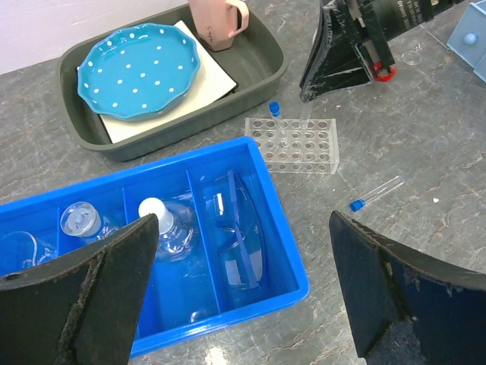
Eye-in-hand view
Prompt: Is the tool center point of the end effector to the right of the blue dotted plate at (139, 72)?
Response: Yes.

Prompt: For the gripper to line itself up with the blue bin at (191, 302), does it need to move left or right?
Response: Left.

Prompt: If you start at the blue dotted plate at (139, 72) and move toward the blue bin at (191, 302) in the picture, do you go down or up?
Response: Down.

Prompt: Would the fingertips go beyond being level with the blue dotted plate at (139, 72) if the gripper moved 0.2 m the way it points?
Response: No.

